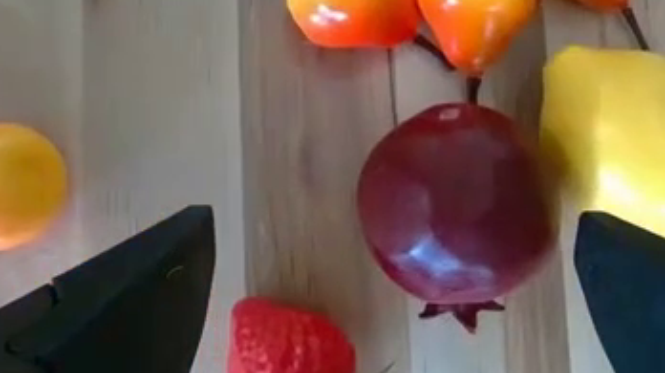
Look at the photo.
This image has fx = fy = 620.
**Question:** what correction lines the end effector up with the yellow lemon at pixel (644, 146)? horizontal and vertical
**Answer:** Right: 0.057 m; up: 0.007 m.

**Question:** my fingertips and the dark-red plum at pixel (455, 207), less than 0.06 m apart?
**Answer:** Yes.

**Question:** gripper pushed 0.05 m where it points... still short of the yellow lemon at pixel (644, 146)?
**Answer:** No.

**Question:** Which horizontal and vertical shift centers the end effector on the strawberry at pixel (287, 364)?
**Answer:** Left: 0.023 m; down: 0.043 m.

